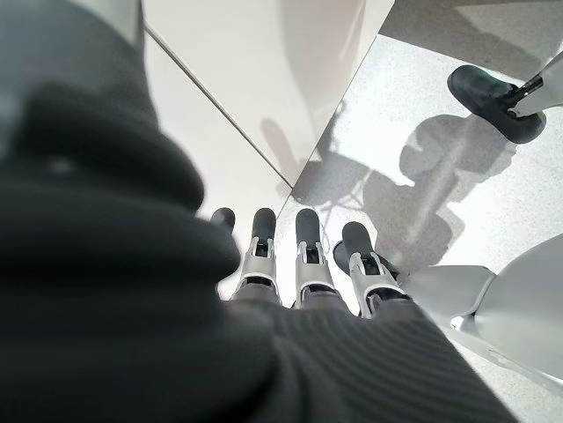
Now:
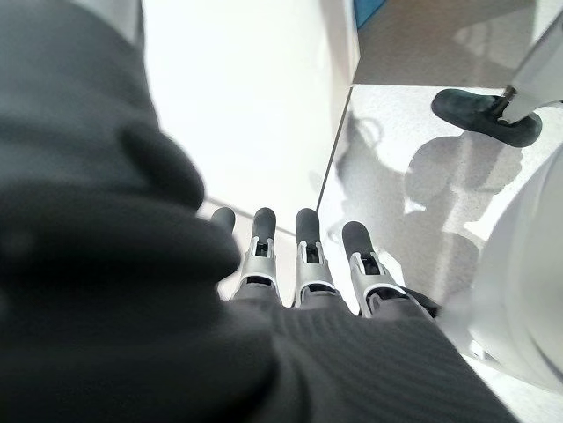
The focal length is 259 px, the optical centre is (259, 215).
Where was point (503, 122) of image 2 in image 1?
[512, 114]
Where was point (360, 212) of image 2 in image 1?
[348, 172]
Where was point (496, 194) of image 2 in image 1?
[480, 183]
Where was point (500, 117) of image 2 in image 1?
[512, 108]
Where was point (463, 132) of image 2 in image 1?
[469, 115]
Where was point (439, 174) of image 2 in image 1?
[434, 151]
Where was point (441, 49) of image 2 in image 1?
[474, 20]
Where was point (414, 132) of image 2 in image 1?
[424, 102]
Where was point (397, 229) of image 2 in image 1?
[379, 196]
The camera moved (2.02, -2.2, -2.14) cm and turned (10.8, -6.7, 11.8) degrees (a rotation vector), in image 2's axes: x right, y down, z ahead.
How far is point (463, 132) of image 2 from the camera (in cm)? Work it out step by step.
Match in image 1: (469, 115)
Lens distortion: small
Without the rotation = (469, 115) rotated by (-10.8, 6.7, -11.8) degrees = (485, 116)
Disparity in x = 485 - 463 = 22 px
Pixels from centre = 485 - 259 = 226 px
Depth = (focal length × move right - pixels from centre × move ahead) / disparity = (259 × 2.02 - 226 × (-2.14)) / 22 = (523.18 - (-483.64)) / 22 = 1006.82 / 22 = 45.8 cm
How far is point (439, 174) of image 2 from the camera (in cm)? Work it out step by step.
Match in image 1: (434, 151)
Lens distortion: small
Without the rotation = (434, 151) rotated by (-10.8, 6.7, -11.8) degrees = (460, 159)
Disparity in x = 460 - 439 = 21 px
Pixels from centre = 460 - 259 = 201 px
Depth = (focal length × move right - pixels from centre × move ahead) / disparity = (259 × 2.02 - 201 × (-2.14)) / 21 = (523.18 - (-430.14)) / 21 = 953.32 / 21 = 45.4 cm
